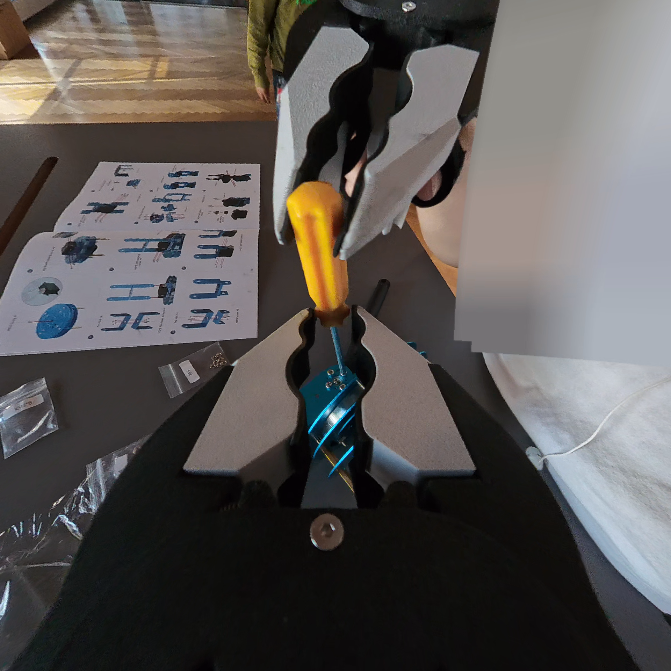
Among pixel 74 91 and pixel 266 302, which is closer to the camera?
pixel 266 302

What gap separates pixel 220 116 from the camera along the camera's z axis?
3.32 metres

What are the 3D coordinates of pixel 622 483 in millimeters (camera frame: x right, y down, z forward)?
(207, 106, 202)

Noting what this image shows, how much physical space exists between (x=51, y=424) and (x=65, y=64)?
637.6cm

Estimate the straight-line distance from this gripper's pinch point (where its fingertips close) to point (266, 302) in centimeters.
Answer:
22.5

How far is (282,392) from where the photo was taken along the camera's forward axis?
0.08m

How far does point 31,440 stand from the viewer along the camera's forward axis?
248mm

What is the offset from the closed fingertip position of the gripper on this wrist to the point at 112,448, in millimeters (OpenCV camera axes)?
(-196, 114, 96)

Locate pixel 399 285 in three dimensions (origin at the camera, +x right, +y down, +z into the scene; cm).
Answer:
(8.9, -6.9, 39.3)

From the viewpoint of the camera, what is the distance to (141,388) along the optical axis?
0.925 feet

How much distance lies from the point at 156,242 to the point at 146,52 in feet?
21.56

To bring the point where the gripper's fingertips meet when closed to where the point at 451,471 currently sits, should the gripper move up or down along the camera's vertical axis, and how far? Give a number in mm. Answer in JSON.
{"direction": "down", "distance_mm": 45}

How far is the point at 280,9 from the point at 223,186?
5.291 feet

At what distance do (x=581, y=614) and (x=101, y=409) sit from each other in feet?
1.13

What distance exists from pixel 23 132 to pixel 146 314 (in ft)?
1.95

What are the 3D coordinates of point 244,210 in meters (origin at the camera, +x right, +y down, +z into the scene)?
(-0.150, -0.204, 0.461)

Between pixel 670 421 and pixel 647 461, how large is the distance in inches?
1.22

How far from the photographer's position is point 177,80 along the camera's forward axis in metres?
3.89

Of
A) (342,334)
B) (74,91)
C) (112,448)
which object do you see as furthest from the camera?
(74,91)

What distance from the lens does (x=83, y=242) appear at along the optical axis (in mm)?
374

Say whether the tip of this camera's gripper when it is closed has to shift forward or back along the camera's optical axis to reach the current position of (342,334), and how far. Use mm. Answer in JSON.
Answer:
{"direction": "forward", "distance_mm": 187}

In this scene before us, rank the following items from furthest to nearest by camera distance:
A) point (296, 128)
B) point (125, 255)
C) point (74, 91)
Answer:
point (74, 91) > point (125, 255) > point (296, 128)

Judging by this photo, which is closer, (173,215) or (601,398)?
(601,398)

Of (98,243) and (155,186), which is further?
(155,186)

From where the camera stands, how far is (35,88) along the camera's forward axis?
11.118 feet

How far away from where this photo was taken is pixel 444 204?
0.908 feet

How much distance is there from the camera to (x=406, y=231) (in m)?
0.46
